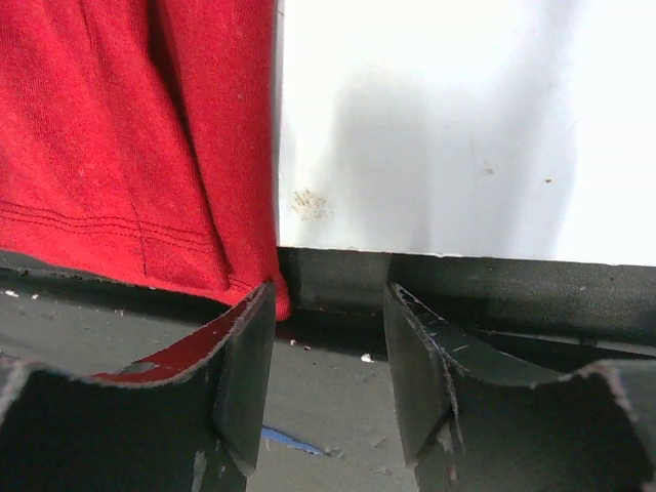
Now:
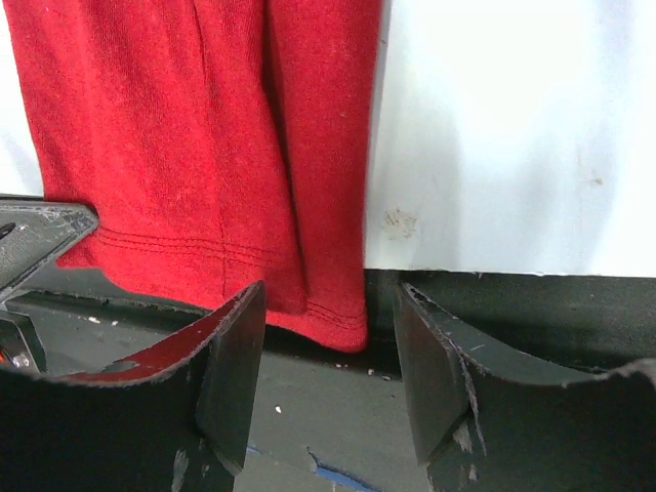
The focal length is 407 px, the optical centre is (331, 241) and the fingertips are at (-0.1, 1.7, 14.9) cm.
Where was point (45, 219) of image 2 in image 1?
out of view
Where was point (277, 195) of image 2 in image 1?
[184, 174]
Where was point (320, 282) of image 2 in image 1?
[237, 259]
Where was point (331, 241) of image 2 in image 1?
[243, 220]
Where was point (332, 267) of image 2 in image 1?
[247, 244]
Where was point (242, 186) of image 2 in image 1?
[147, 163]
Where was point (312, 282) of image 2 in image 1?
[230, 259]
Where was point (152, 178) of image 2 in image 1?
[45, 153]
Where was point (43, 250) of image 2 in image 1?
out of view
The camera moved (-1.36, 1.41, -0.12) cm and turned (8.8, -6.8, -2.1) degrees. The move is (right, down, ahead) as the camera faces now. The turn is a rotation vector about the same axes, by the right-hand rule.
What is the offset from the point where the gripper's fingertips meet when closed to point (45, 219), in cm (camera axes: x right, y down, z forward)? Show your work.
Same point in image 1: out of view, so can't triangulate
Depth ≈ 19.7 cm
Right of the camera ≈ -14.0 cm
Down from the camera ≈ -1.0 cm
From the fingertips = (right, down, depth) − fingertips = (-14.0, -1.0, 19.7) − (-0.1, 1.7, 14.9) = (-13.9, -2.7, 4.8) cm
Would closing now pinch that exact spot? no
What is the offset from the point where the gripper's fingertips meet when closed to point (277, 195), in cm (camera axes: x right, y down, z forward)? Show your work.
Same point in image 1: (184, 174)
Lens distortion: small
Corrected for the turn = (184, 174) rotated by (-8.8, 6.8, 2.1) degrees = (240, 234)
Disparity in y = 234 − 195 = 39 px
Pixels from centre = 234 − 241 = -7 px
Depth = (focal length × move down − pixels from centre × move ahead) ÷ disparity = (407 × 1.41 − (-7) × (-0.12)) ÷ 39 = (573.87 − 0.84) ÷ 39 = 573.03 ÷ 39 = 14.7 cm
Right of the camera = (x − centre x) × depth ÷ focal length = (277 − 331) × 14.7 ÷ 407 = -2.0 cm
Down from the camera = (y − centre y) × depth ÷ focal length = (195 − 241) × 14.7 ÷ 407 = -1.7 cm
From the fingertips = (right, down, depth) − fingertips = (-2.0, -1.7, 14.7) − (-0.1, 1.7, 14.9) = (-1.9, -3.4, -0.2) cm
Would closing now pinch that exact spot? no
